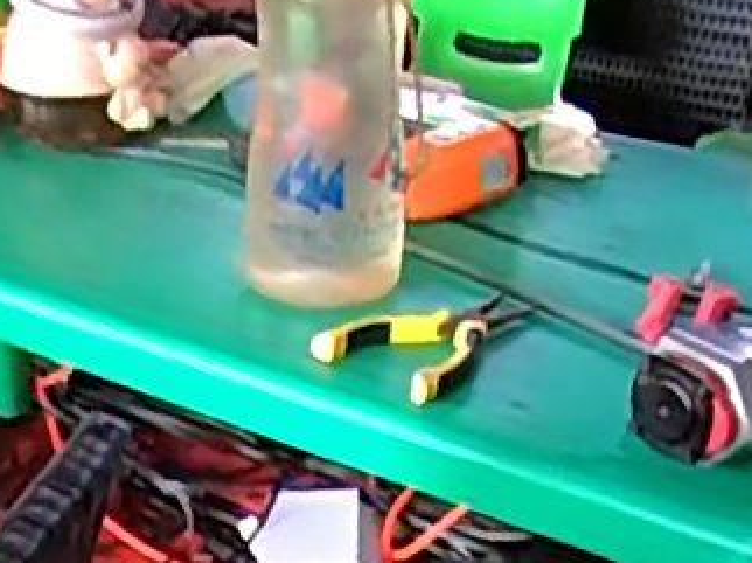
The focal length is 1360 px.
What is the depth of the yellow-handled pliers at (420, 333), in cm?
82.8
